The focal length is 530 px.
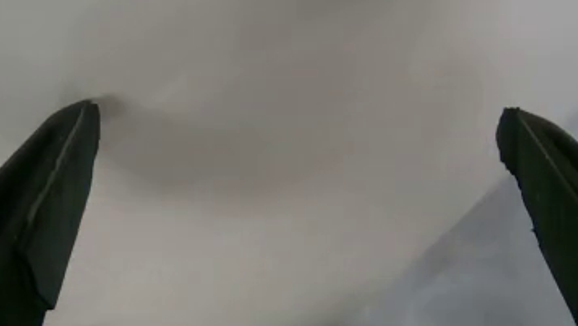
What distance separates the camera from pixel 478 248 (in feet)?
2.066

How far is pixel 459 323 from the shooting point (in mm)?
627

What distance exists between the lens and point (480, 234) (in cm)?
63.2

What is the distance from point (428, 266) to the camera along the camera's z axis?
655mm

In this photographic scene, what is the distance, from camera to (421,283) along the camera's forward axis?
0.653 m

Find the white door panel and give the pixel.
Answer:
(282,21)

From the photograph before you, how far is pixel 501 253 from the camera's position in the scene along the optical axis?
619mm

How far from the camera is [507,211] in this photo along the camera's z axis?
624mm
